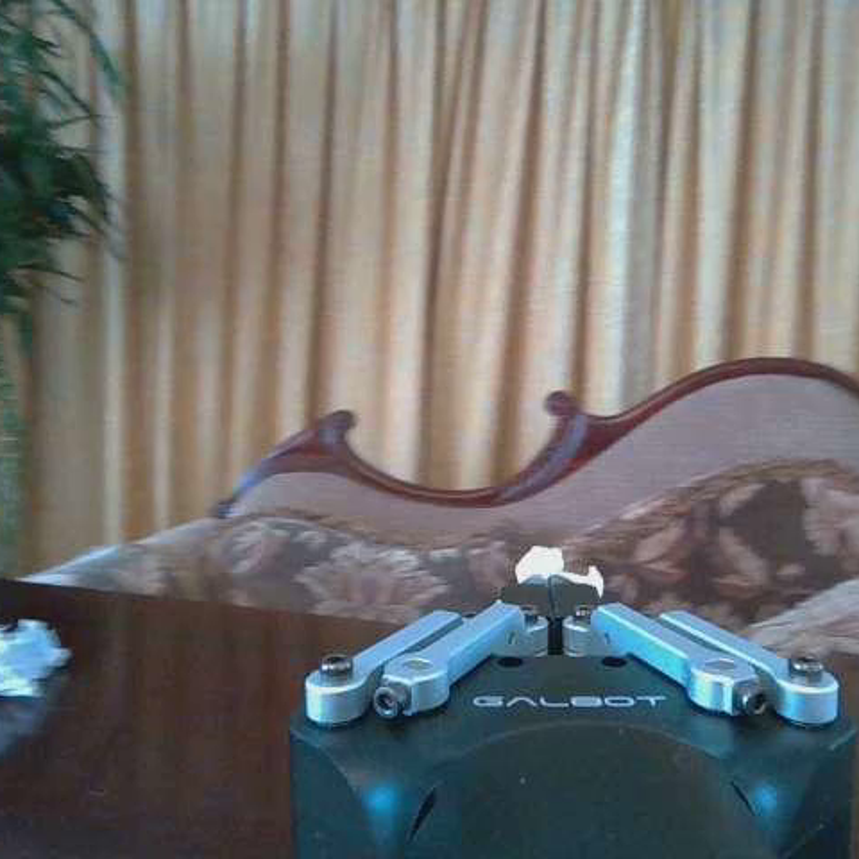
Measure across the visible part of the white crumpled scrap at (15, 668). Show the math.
True size: about 4.4 cm
Edges: (15, 623), (15, 698)
Size in the image = 698 - 623 = 75 px
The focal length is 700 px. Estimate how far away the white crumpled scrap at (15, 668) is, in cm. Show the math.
Distance = focal length * true size / size in the image = 700 * 4.4 / 75 = 41.1 cm
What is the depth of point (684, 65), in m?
2.145
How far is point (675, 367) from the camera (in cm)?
221.1
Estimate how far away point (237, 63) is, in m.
2.313
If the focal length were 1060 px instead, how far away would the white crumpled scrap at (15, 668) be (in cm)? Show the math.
Distance = focal length * true size / size in the image = 1060 * 4.4 / 75 = 62.2 cm
